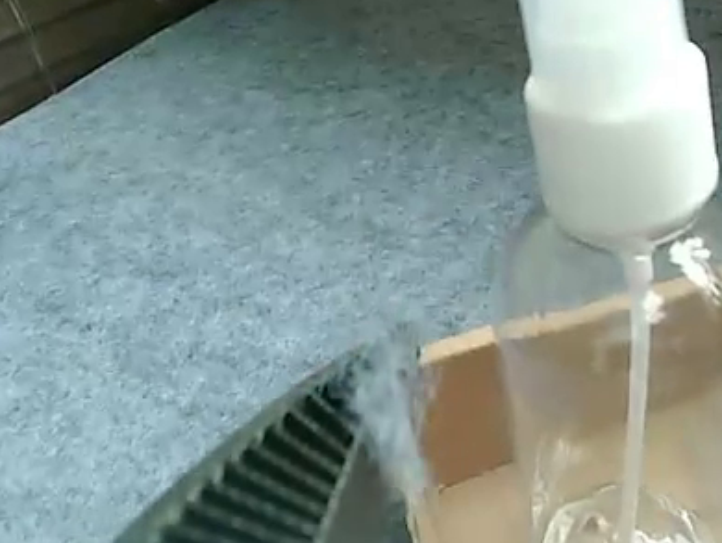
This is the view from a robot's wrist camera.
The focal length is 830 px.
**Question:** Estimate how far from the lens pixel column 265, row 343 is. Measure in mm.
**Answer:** 257 millimetres

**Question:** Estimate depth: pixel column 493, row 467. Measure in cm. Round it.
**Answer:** 20 centimetres

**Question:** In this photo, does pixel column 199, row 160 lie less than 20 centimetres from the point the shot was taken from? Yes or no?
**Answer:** no

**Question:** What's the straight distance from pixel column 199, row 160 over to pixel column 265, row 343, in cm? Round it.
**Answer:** 12 centimetres

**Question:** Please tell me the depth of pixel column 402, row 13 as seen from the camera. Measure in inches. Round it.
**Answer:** 16 inches

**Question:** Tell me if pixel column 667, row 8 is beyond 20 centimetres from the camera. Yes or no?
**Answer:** no

